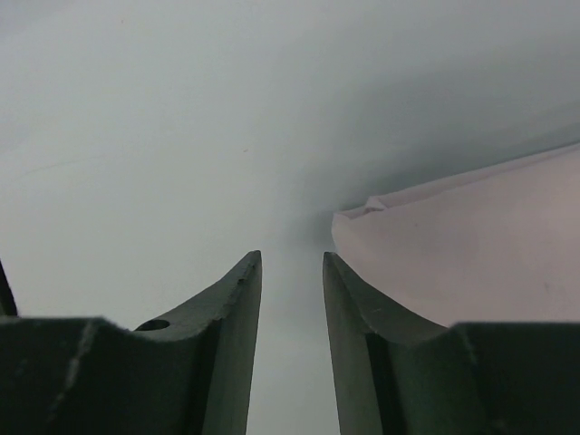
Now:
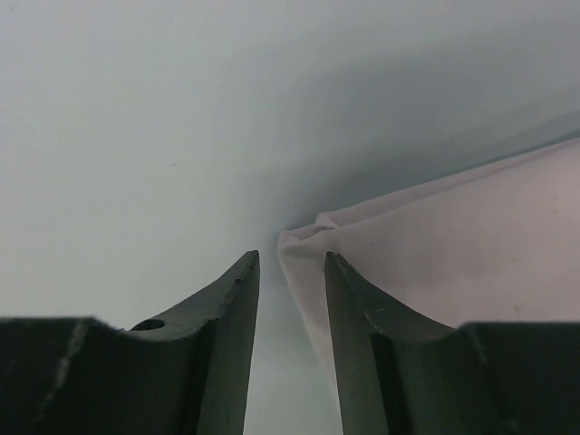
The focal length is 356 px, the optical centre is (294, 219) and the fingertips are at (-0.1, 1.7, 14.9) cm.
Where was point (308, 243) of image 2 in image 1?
[357, 222]
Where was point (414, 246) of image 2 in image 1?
[449, 226]
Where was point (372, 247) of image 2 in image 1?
[415, 228]
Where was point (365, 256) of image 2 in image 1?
[407, 236]
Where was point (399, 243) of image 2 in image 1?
[436, 224]
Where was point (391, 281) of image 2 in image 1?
[428, 257]
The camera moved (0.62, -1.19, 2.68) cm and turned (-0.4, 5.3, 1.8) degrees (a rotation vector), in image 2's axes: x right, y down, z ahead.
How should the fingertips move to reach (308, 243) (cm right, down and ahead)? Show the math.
In image 1: (357, 222)
Lens distortion: small
With the camera's turn undone = (357, 222) rotated by (0.4, -5.3, -1.8) degrees = (324, 218)
Shift in y = 218 - 243 = -25 px
Pixels from centre = 218 - 219 = -1 px
Depth = (focal length × move down - pixels from centre × move ahead) / shift = (356 × (-1.19) - (-1) × 2.68) / (-25) = (-423.64 - (-2.68)) / (-25) = -420.96 / (-25) = 16.8 cm
Right of the camera = (x - centre x) × depth / focal length = (308 - 294) × 16.8 / 356 = 0.7 cm
Down from the camera = (y - centre y) × depth / focal length = (243 - 219) × 16.8 / 356 = 1.1 cm
From the fingertips = (right, down, depth) - fingertips = (0.7, 1.1, 16.8) - (-0.1, 1.7, 14.9) = (0.8, -0.6, 1.9) cm
Is that point where the fingertips would close? no
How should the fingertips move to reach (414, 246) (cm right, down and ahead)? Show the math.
In image 1: (449, 226)
Lens distortion: small
With the camera's turn undone = (449, 226) rotated by (0.4, -5.3, -1.8) degrees = (411, 219)
Shift in y = 219 - 246 = -27 px
Pixels from centre = 219 - 219 = 0 px
Depth = (focal length × move down - pixels from centre × move ahead) / shift = (356 × (-1.19) - 0 × 2.68) / (-27) = (-423.64 - 0) / (-27) = -423.64 / (-27) = 15.7 cm
Right of the camera = (x - centre x) × depth / focal length = (414 - 294) × 15.7 / 356 = 5.3 cm
Down from the camera = (y - centre y) × depth / focal length = (246 - 219) × 15.7 / 356 = 1.2 cm
From the fingertips = (right, down, depth) - fingertips = (5.3, 1.2, 15.7) - (-0.1, 1.7, 14.9) = (5.4, -0.5, 0.8) cm
Is that point where the fingertips would close? no
